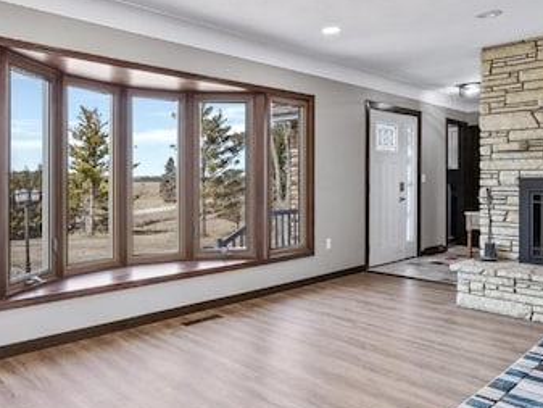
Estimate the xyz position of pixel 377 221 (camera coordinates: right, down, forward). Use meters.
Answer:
(1.33, 0.22, 6.62)

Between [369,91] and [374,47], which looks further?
[369,91]

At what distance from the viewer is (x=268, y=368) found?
123 inches

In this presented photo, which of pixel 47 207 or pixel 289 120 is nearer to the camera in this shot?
pixel 47 207

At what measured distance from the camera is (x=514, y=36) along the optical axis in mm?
4917

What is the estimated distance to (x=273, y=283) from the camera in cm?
513

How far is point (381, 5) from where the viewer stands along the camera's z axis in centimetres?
385

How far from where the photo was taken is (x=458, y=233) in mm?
8779

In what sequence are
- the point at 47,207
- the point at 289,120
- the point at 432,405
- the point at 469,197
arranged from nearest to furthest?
the point at 432,405 → the point at 47,207 → the point at 289,120 → the point at 469,197

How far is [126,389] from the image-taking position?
8.76 ft

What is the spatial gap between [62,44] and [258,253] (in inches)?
110

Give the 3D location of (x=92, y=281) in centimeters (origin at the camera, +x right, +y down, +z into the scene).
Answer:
(-144, 62, 371)

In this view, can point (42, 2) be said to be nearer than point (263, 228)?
Yes

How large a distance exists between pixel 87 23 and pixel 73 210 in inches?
61.2

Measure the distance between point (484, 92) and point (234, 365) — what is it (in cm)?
392

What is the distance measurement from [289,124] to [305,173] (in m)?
0.57

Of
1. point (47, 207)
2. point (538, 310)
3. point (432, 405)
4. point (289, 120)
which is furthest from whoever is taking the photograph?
point (289, 120)

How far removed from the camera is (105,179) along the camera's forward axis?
417cm

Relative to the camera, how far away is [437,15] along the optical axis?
163 inches

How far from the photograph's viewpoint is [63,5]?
3.16m

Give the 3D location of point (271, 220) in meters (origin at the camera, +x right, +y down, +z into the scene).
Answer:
(-0.03, 0.17, 5.23)

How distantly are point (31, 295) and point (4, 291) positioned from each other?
0.68 ft

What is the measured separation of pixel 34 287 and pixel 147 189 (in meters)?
1.44
